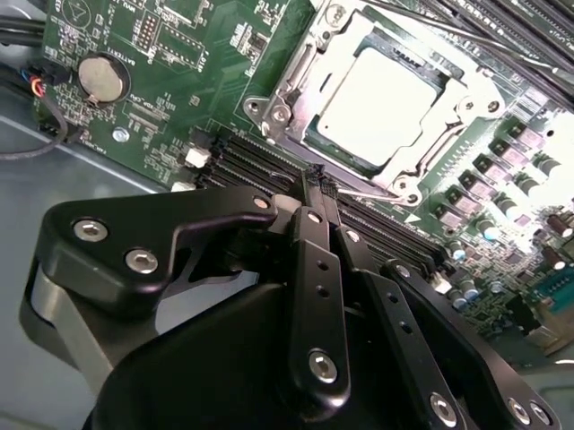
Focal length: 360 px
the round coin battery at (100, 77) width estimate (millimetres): 24
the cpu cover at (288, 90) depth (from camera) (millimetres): 156
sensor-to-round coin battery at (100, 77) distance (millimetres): 159
